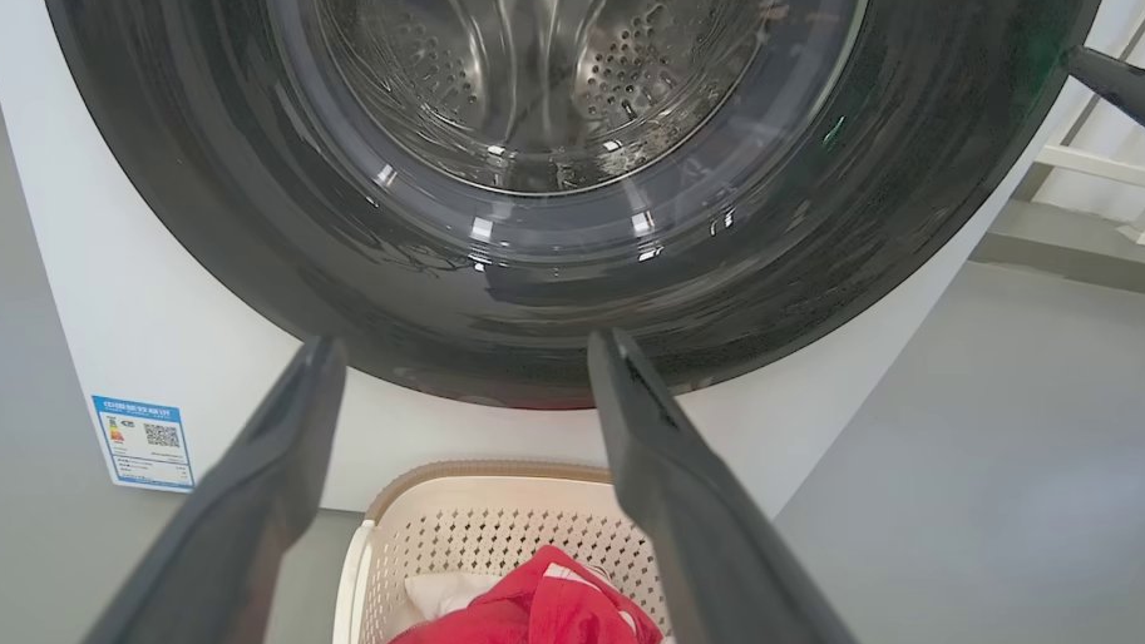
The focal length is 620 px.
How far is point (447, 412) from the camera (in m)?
0.447
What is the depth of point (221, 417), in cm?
45.5
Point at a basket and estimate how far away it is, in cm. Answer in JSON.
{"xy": [467, 516], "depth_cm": 46.5}
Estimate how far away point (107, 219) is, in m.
0.354
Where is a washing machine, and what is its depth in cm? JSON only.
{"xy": [489, 78], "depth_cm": 34.0}
